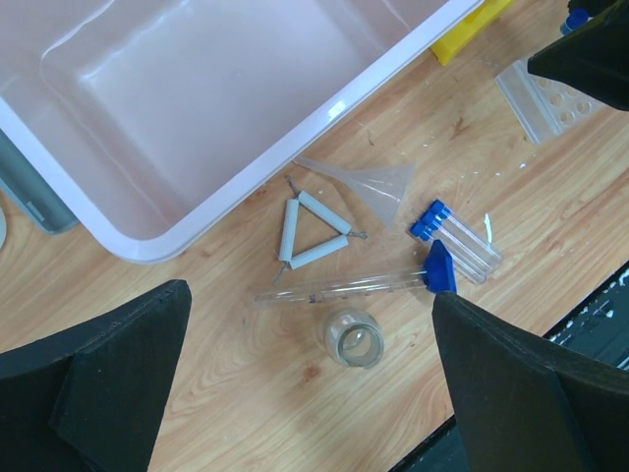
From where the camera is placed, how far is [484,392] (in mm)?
104

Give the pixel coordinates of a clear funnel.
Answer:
(374,185)

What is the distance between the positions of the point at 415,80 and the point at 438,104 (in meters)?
0.03

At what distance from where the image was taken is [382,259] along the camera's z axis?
15.26 inches

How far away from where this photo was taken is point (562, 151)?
0.41 m

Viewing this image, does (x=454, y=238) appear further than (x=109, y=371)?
Yes

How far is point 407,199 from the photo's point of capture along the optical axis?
39.1cm

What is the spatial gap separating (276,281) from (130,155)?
0.543 ft

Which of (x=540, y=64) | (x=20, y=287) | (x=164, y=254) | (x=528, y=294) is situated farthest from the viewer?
(x=528, y=294)

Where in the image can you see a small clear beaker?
[354,337]

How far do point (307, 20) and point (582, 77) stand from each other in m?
0.23

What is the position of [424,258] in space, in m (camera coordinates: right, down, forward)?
(0.101, 0.020, 0.391)

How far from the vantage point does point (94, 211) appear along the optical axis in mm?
225

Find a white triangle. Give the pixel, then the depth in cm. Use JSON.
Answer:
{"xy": [312, 231], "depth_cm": 38.1}

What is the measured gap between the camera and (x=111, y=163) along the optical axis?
0.31 metres

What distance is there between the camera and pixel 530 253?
0.40 m

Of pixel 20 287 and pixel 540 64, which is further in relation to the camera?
pixel 20 287

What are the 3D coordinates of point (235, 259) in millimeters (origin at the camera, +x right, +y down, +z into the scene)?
(-70, 21, 375)

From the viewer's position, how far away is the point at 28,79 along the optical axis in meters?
0.29

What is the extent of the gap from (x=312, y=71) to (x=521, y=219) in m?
0.24
